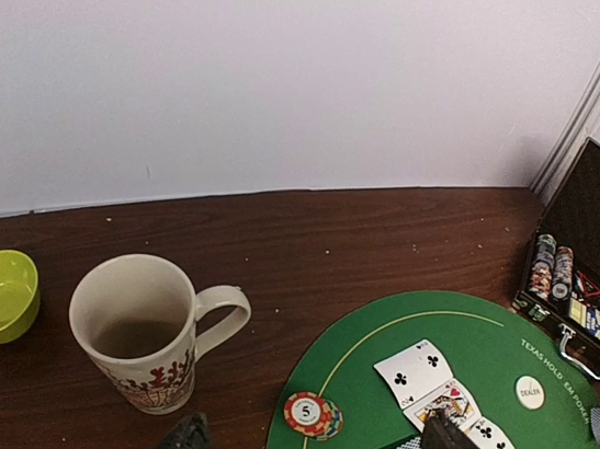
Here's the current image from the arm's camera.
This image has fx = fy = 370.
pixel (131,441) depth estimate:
274 millimeters
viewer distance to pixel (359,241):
528 millimeters
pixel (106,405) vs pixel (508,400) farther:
pixel (508,400)
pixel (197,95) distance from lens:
448 millimeters
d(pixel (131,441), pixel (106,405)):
44 millimeters
